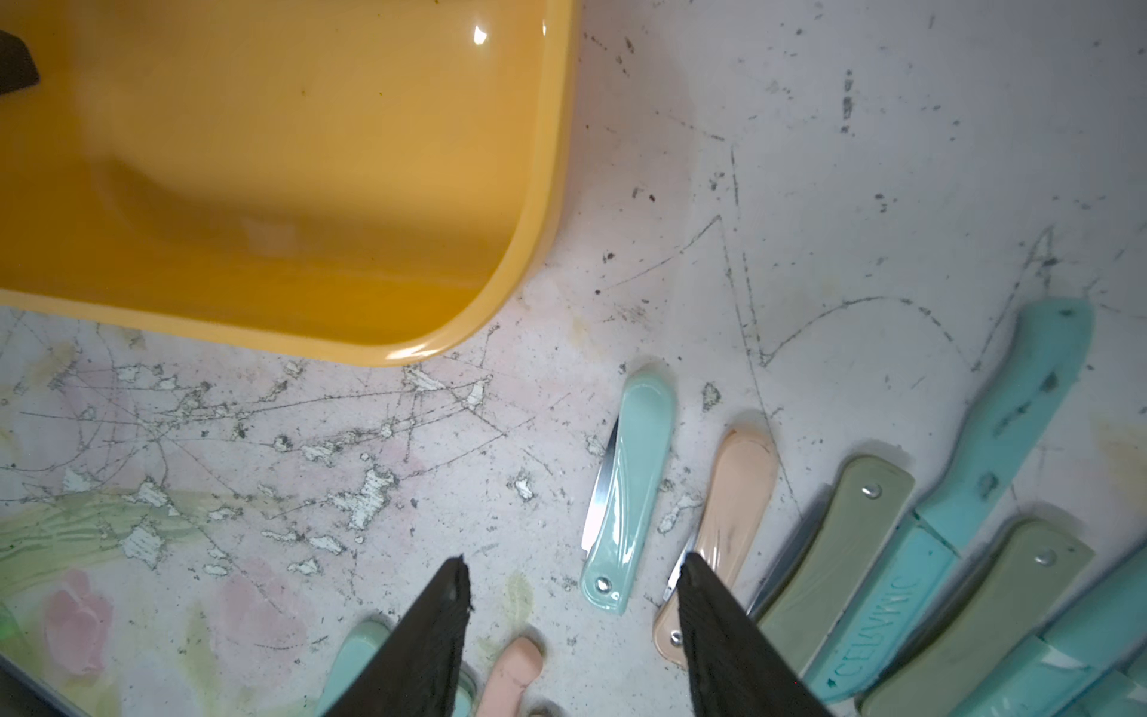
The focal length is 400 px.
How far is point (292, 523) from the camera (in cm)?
20.4
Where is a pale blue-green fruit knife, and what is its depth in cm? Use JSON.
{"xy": [627, 484], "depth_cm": 16.4}
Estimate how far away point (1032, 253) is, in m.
0.138
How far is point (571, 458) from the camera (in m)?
0.175
